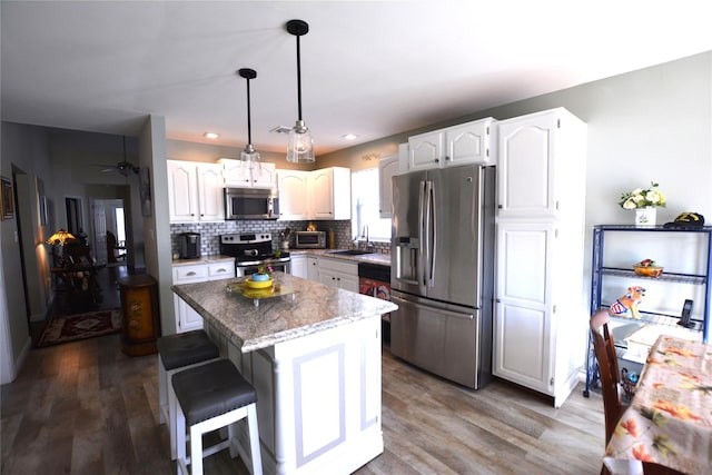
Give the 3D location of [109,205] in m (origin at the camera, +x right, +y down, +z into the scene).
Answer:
(-7.35, -0.96, 9.94)

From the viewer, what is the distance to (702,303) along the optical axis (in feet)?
7.24

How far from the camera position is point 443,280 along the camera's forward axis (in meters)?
2.79

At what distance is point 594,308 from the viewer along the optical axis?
8.27 ft

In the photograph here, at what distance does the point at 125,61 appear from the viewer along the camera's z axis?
7.08ft

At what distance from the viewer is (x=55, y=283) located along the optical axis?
6637mm

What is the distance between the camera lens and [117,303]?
18.0 feet

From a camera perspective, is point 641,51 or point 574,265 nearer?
point 641,51

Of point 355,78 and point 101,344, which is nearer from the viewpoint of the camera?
point 355,78

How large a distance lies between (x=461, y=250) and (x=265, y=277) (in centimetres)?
151

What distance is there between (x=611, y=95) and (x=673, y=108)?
391mm

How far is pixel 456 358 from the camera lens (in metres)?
2.75

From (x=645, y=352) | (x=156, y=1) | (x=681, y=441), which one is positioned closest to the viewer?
(x=681, y=441)

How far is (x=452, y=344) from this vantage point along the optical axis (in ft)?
9.09

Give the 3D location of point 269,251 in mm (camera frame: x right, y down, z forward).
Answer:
(-1248, 209, 4824)

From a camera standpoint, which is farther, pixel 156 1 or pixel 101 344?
pixel 101 344

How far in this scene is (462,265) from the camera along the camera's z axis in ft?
8.71

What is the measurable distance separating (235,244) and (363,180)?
1996 mm

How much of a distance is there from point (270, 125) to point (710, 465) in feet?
12.6

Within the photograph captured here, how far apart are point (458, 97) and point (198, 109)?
2.40m

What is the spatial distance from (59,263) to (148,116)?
13.5ft

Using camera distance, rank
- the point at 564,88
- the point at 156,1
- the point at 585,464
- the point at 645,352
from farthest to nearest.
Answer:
the point at 564,88
the point at 645,352
the point at 585,464
the point at 156,1

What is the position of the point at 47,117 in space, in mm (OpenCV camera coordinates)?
(-2972, -1157, 3209)
